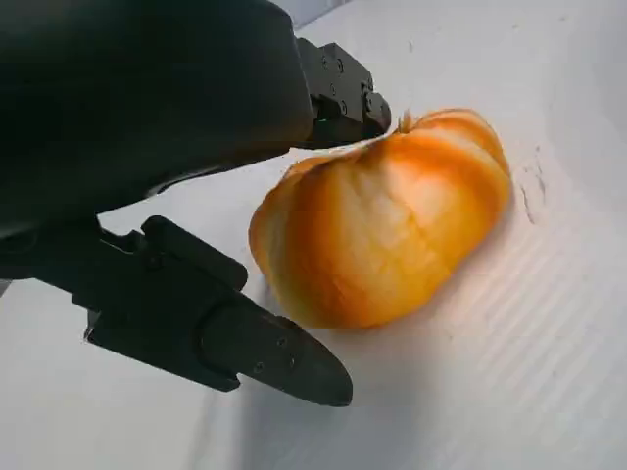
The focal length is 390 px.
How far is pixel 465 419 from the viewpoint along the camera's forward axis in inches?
4.46

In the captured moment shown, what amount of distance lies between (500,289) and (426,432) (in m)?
0.052

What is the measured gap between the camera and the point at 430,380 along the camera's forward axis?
0.127 m

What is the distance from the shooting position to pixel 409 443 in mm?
118

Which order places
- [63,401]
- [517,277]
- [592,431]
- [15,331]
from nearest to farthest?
[592,431], [517,277], [63,401], [15,331]

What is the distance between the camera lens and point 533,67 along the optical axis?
17.5 centimetres

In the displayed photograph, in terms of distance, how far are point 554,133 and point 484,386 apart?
0.103 meters

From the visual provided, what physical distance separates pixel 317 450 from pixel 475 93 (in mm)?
170

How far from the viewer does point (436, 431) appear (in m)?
0.116

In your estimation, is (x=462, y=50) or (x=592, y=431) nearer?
(x=592, y=431)

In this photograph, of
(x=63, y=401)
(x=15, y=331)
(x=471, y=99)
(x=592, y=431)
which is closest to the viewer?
(x=592, y=431)

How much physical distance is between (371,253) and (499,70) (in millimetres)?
127

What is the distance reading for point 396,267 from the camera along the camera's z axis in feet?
0.398

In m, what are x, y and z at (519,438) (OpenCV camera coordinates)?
(0.054, 0.055, 0.103)

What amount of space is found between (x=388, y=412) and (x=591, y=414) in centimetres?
5.7

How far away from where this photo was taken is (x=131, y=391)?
8.29 inches

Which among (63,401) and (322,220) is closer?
(322,220)

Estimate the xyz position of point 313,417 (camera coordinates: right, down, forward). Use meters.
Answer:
(-0.002, 0.067, 0.142)

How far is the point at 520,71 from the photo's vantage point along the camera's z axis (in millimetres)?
178

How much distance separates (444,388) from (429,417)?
0.010m

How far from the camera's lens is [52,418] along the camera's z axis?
0.237 m

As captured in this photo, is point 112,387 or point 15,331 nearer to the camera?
point 112,387

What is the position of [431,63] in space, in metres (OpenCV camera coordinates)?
(0.063, -0.097, 0.213)
